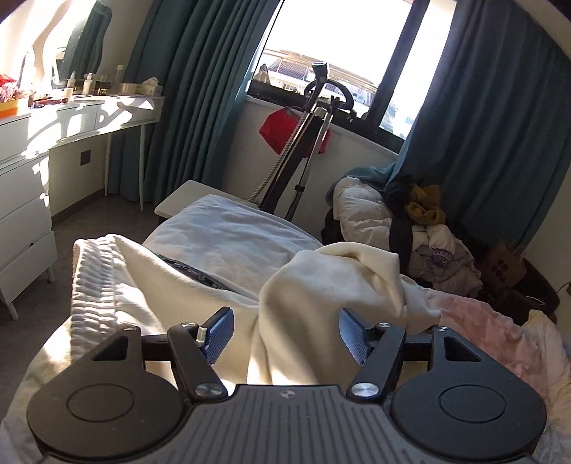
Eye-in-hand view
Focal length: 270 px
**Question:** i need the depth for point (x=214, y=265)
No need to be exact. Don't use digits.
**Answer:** Forty-one centimetres.

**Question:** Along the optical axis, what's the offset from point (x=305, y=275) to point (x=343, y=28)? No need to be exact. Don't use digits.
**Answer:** Ninety-three centimetres.

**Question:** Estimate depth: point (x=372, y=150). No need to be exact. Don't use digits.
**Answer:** One hundred forty-six centimetres.

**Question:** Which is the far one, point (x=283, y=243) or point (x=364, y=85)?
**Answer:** Point (x=364, y=85).

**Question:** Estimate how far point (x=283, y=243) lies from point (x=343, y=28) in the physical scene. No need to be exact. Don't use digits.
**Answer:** One hundred fifty-eight centimetres.

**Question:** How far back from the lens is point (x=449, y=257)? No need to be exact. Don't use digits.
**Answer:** One hundred seven centimetres.

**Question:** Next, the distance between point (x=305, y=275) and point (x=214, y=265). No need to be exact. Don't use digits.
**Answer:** Eighteen centimetres.

